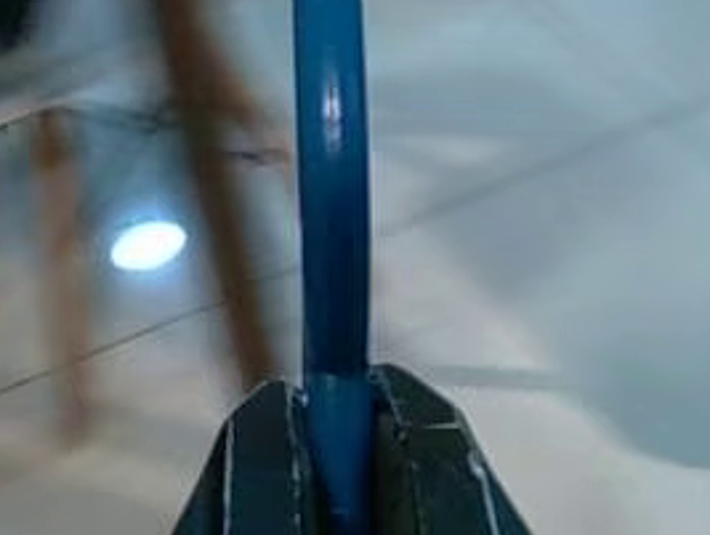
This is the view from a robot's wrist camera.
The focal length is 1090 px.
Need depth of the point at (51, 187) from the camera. Around 96.9 cm.
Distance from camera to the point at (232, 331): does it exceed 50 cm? Yes.
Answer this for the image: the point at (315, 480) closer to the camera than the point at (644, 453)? Yes.
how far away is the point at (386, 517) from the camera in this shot Around 8.3 cm.
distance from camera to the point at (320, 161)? Around 9.9 cm.
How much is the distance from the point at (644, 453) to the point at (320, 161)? Around 94.5 cm.
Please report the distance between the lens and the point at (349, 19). Around 10.2 cm.
